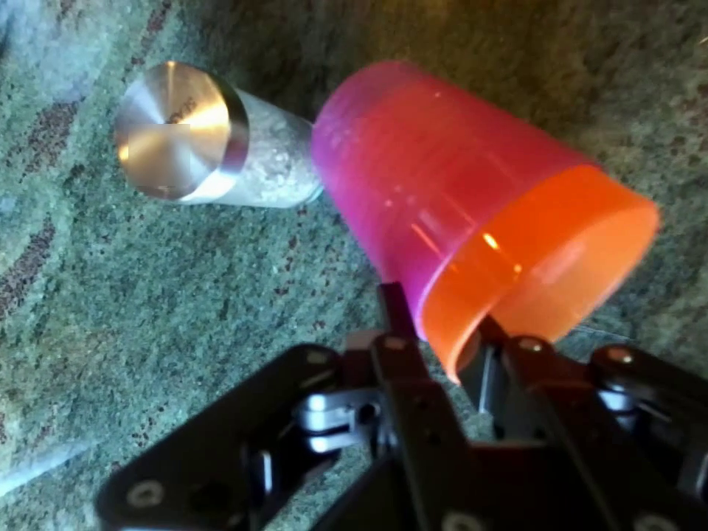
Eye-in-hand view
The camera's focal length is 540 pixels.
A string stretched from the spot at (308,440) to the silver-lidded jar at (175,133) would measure 9.5 cm.
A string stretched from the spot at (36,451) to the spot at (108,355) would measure 8.6 cm.
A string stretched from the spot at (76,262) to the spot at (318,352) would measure 23.2 cm.
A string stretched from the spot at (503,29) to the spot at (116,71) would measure 19.6 cm.
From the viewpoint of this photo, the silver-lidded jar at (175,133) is 15.5 cm away.
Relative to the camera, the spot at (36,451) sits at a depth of 31.9 cm.
